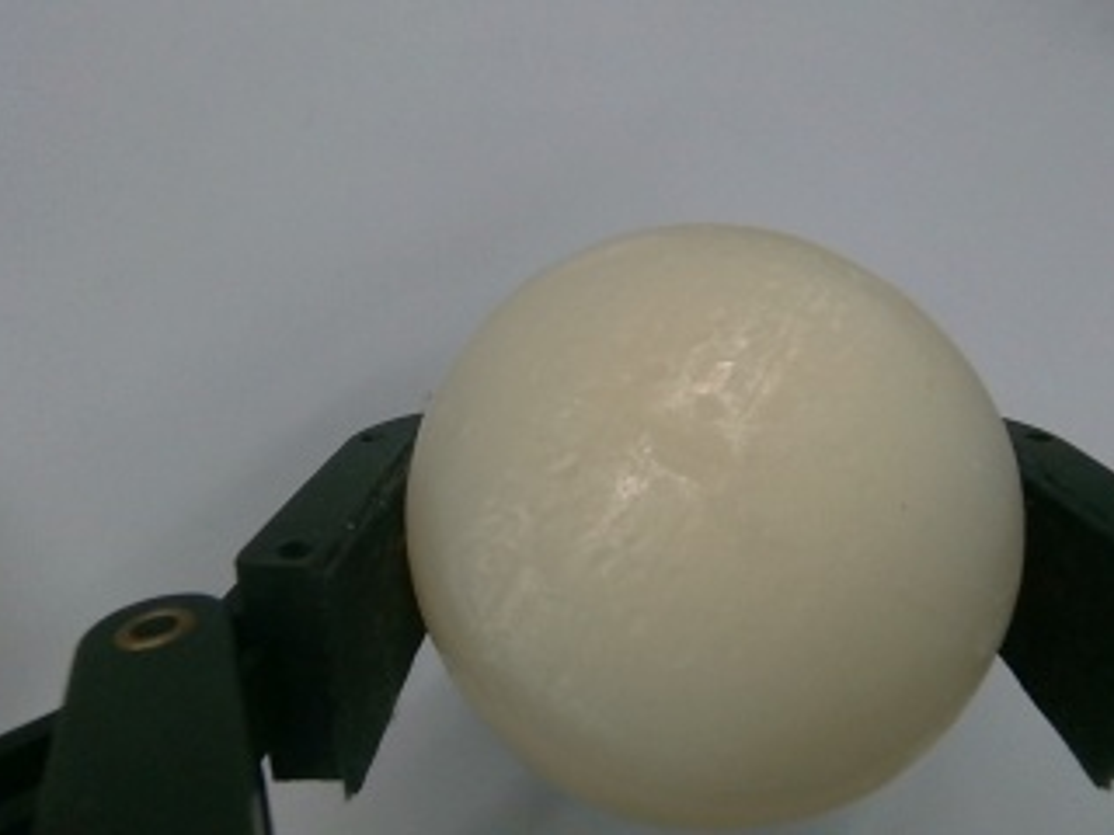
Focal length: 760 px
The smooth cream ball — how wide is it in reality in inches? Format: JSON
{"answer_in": 2.4}
